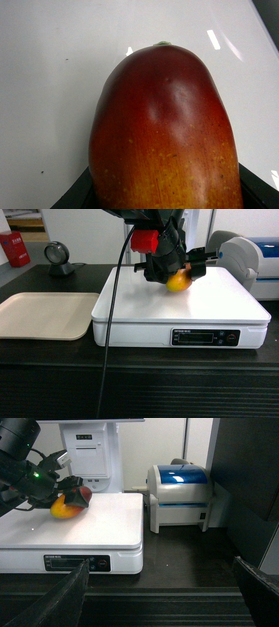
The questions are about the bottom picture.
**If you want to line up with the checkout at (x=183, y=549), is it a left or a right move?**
With the gripper as reference, the checkout at (x=183, y=549) sits to the right.

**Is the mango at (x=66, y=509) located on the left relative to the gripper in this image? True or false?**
true

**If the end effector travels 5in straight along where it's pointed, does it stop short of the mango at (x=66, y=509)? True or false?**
true

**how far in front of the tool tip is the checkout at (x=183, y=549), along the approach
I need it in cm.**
The fingertips would draw level with the checkout at (x=183, y=549) after a forward move of 29.6cm.

